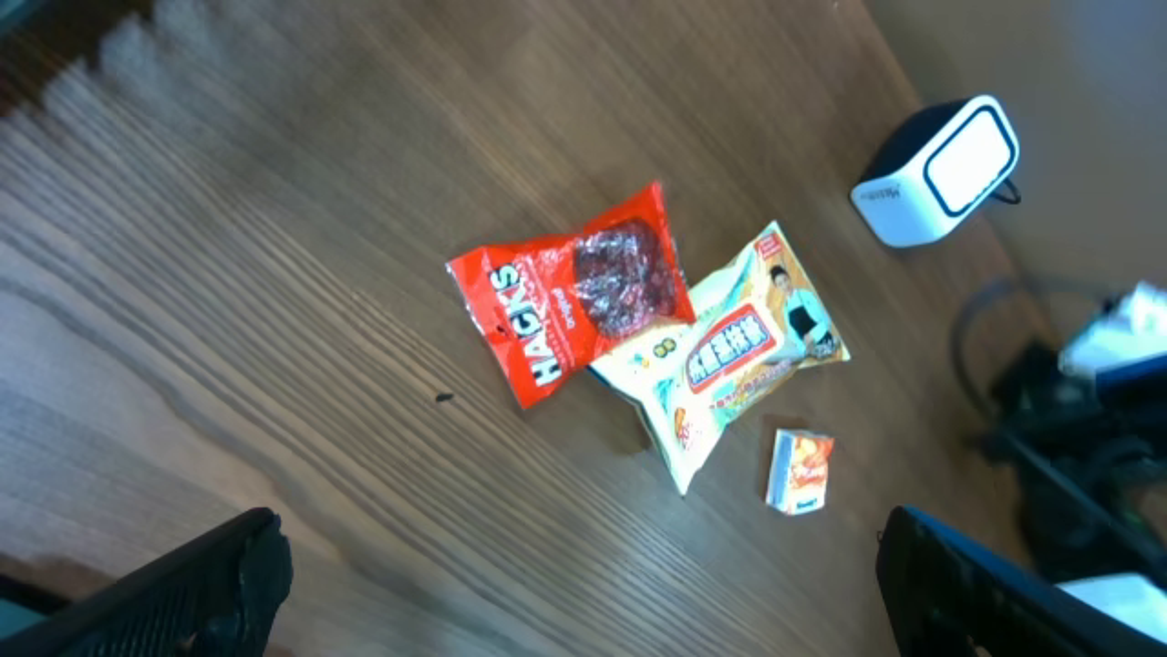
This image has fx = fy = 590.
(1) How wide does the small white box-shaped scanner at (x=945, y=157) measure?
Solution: 0.101 metres
